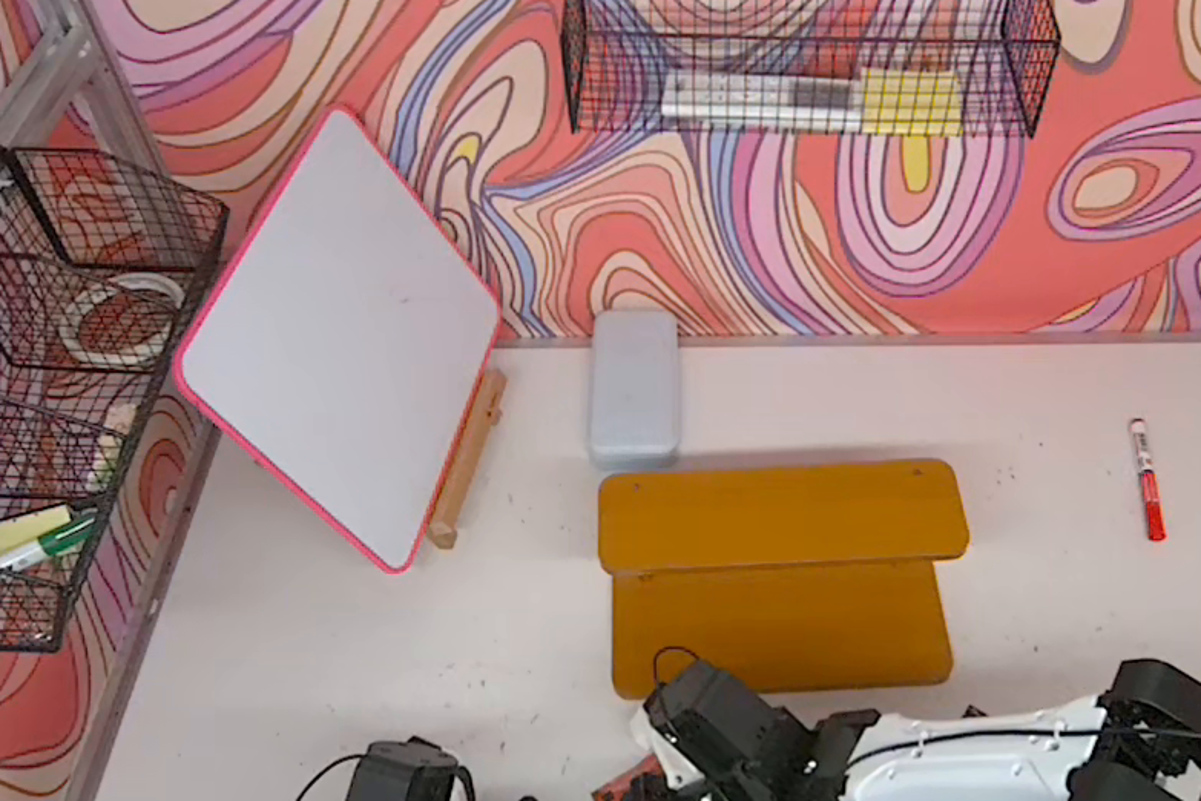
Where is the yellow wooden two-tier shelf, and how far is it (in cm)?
(796, 577), 102.7 cm
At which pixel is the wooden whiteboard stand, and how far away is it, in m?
(486, 413), 1.090 m
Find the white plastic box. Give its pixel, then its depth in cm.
(634, 350), 119.5 cm
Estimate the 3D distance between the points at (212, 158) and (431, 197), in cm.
20.5
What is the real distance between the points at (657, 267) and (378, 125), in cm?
30.8
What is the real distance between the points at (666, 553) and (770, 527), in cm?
8.6
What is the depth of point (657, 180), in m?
1.110
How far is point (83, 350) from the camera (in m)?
0.834
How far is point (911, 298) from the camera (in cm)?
122.6
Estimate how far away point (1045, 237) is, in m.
1.163
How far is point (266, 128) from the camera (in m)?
1.065
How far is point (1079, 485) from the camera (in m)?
1.106
